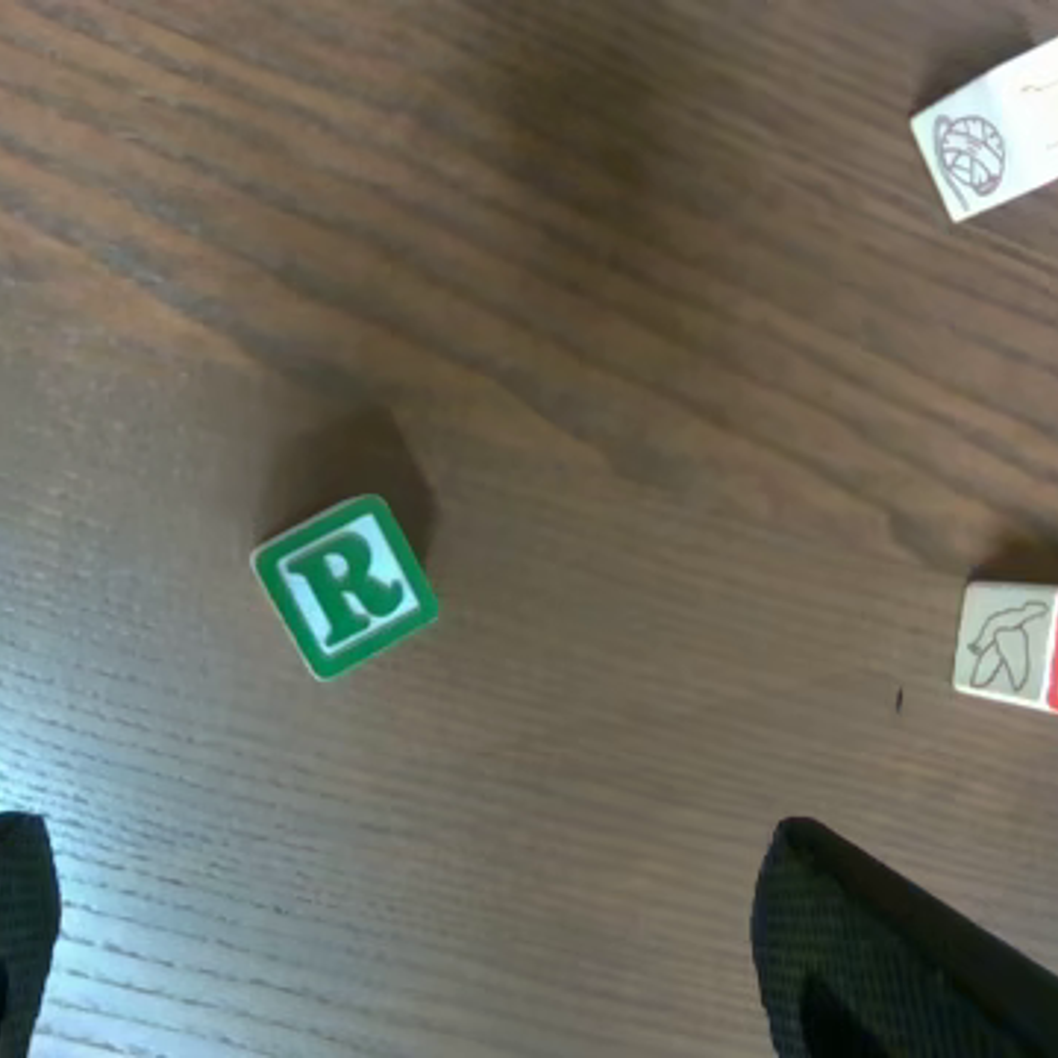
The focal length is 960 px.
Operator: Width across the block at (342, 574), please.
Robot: 0.029 m
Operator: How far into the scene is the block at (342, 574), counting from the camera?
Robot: 0.194 m
